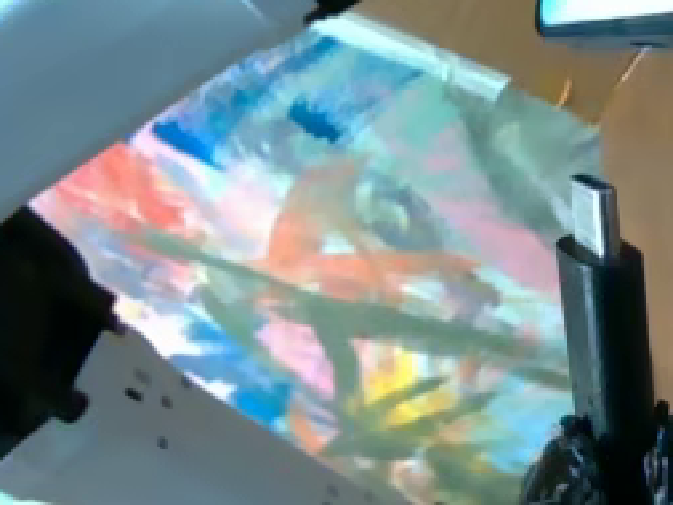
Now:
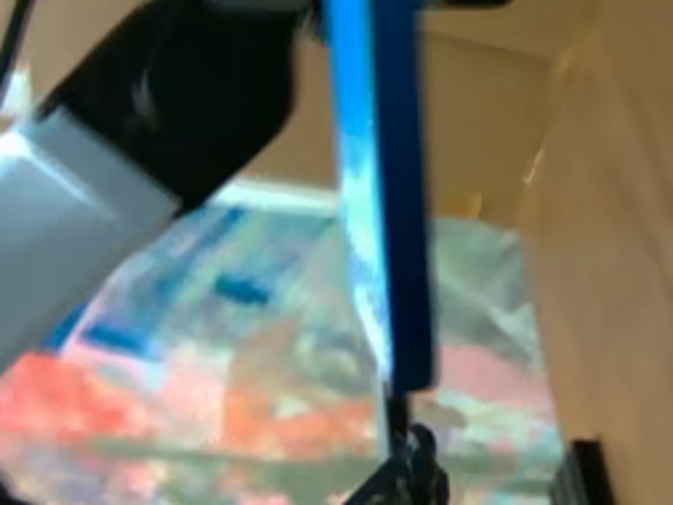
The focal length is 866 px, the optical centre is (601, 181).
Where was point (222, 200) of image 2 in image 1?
[323, 26]
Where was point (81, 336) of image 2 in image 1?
[154, 128]
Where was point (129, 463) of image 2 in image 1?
[174, 260]
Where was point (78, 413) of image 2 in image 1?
[137, 201]
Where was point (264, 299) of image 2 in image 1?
[335, 135]
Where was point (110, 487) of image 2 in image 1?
[152, 277]
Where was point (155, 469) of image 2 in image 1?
[197, 271]
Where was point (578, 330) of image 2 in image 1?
[651, 243]
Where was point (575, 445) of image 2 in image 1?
hidden
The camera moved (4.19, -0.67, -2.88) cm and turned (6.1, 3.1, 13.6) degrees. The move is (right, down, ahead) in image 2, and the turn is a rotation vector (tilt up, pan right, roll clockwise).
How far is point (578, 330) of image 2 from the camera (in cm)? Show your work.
In image 1: (651, 243)
Lens distortion: small
With the camera's turn undone = (651, 243) rotated by (-6.1, -3.1, -13.6) degrees = (629, 327)
Disparity in x = 629 - 578 = 51 px
Pixels from centre = 629 - 601 = 28 px
Depth = (focal length * move right - pixels from centre * move ahead) / disparity = (866 * 4.19 - 28 * (-2.88)) / 51 = (3628.54 - (-80.64)) / 51 = 3709.18 / 51 = 72.7 cm
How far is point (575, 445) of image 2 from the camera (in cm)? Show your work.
In image 1: hidden, so can't triangulate
Estimated depth ~ 65.0 cm
